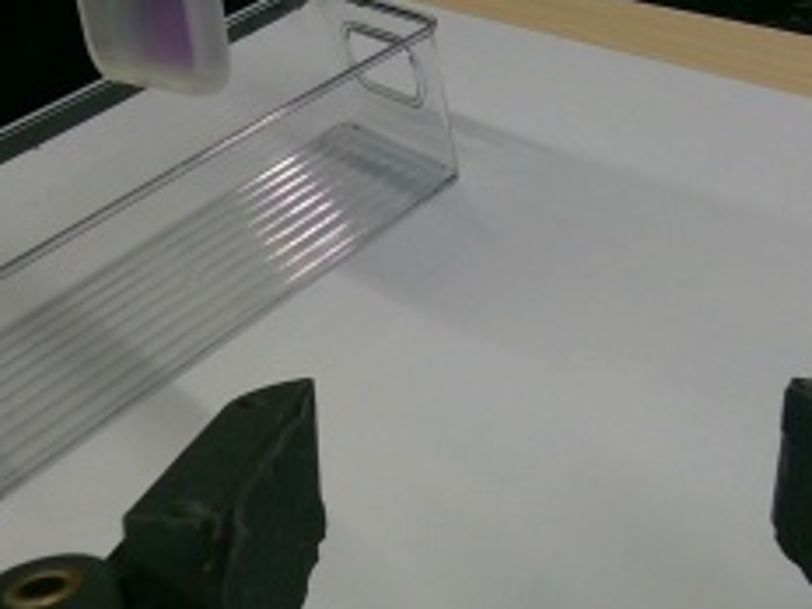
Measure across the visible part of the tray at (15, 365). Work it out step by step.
True size ≈ 12.5 cm
Edges: (49, 106), (177, 370)
Apparent size = sqrt((177 - 49)^2 + (370 - 106)^2) = 293 px
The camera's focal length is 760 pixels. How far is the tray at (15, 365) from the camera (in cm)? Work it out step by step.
Depth = focal length * true size / apparent size = 760 * 12.5 / 293 = 32.4 cm
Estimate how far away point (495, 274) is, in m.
0.309
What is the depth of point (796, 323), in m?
0.268
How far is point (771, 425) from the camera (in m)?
0.241
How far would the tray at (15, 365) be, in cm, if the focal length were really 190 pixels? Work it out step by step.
Depth = focal length * true size / apparent size = 190 * 12.5 / 293 = 8.1 cm
